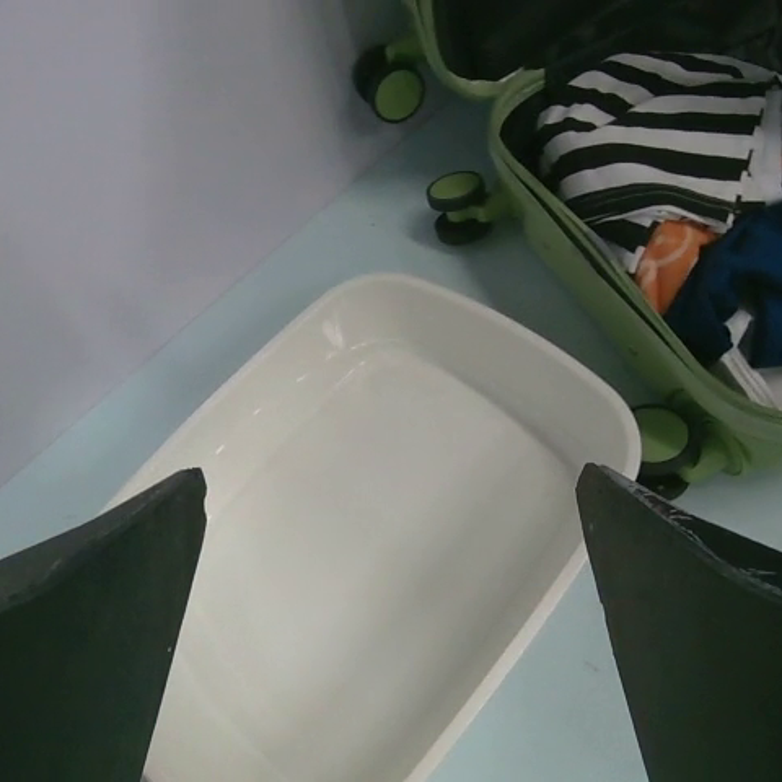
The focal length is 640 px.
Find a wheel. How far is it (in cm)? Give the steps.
Location: (456, 191)
Endpoints: (427, 198), (483, 184)
Size in pixels = sqrt((483 - 427)^2 + (198 - 184)^2) = 58 px
Actual size ≈ 5.3 cm
Distance = focal length * actual size / size in pixels = 640 * 5.3 / 58 = 58.5 cm
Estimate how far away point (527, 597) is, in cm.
43.5
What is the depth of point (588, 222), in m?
0.47
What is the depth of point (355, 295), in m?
0.52
